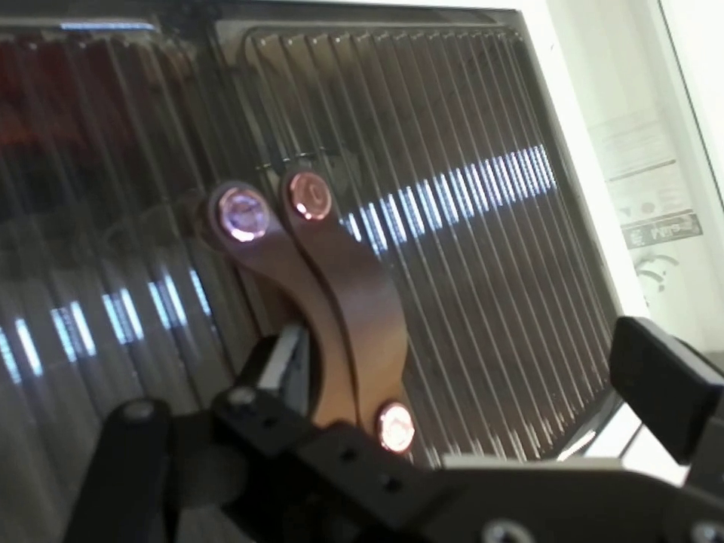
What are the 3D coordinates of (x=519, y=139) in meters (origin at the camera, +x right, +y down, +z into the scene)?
(0.078, -0.065, 0.274)

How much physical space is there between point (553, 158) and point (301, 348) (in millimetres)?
204

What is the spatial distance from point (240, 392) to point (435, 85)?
17.9cm

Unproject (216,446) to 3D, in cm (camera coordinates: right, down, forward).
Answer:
(-2.9, 3.5, 10.9)

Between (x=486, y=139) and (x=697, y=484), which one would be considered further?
(x=486, y=139)

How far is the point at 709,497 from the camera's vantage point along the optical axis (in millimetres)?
80

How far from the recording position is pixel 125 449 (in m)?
0.096

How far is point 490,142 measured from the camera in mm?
262

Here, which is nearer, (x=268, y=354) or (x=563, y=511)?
(x=563, y=511)

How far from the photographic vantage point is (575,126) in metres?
0.297

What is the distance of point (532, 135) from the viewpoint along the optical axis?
280 millimetres

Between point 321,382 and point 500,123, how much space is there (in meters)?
0.170

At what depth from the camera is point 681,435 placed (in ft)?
0.428

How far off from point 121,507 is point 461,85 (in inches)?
8.86

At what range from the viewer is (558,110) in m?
0.288

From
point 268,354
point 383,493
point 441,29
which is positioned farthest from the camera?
point 441,29

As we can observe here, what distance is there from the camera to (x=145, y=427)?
0.102 m

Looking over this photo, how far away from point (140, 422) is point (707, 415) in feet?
0.388

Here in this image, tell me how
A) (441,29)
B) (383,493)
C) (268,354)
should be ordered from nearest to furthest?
(383,493), (268,354), (441,29)

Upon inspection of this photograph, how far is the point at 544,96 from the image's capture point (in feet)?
0.939

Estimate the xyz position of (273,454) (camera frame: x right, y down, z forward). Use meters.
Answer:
(-0.016, 0.033, 0.101)

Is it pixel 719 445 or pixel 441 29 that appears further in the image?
pixel 441 29

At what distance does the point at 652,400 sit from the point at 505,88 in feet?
0.590
